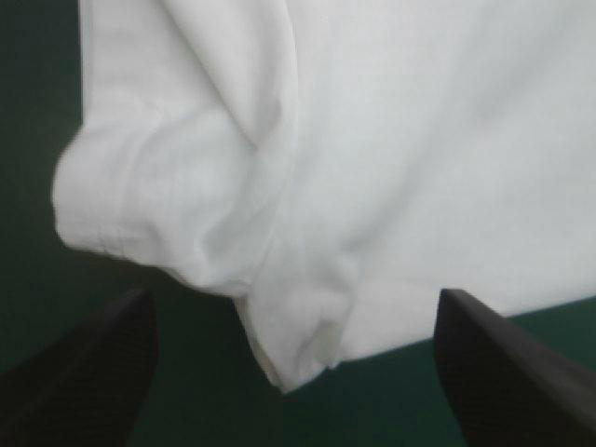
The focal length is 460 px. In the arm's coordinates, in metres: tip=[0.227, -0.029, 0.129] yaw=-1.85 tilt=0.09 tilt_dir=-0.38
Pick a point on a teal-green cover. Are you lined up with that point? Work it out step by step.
Teal-green cover: at (29, 140)
Going straight down, the gripper lands at: (296, 252)
Gap right in the image: about -0.089 m
Gap up in the image: about 0.043 m
Image right, in the arm's axes = (cos(yaw), sin(yaw)) = (cos(-1.85), sin(-1.85)) = (-0.276, -0.961)
Image up, in the arm's axes = (-sin(yaw), cos(yaw)) = (0.961, -0.276)
Move = gap right * image right + gap up * image up = -0.089 * (-0.276, -0.961) + 0.043 * (0.961, -0.276) = (0.066, 0.074) m
Goal = tip + move = (0.227, -0.029) + (0.066, 0.074) = (0.293, 0.045) m
Length of the move = sqrt(0.066^2 + 0.074^2) = 0.099 m
Lined up (within 0.02 m)? 0.099 >= 0.02, so no
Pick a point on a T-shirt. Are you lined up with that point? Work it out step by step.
T-shirt: at (418, 140)
Going straight down, the gripper lands at: (296, 252)
Gap right in the image: about 0.044 m
Gap up in the image: about 0.039 m
Image right, in the arm's axes = (cos(yaw), sin(yaw)) = (cos(-1.85), sin(-1.85)) = (-0.276, -0.961)
Image up, in the arm's axes = (-sin(yaw), cos(yaw)) = (0.961, -0.276)
Move = gap right * image right + gap up * image up = 0.044 * (-0.276, -0.961) + 0.039 * (0.961, -0.276) = (0.025, -0.053) m
Goal = tip + move = (0.227, -0.029) + (0.025, -0.053) = (0.252, -0.082) m
Length of the move = sqrt(0.025^2 + (-0.053)^2) = 0.059 m
Lined up (within 0.02 m)? 0.059 >= 0.02, so no
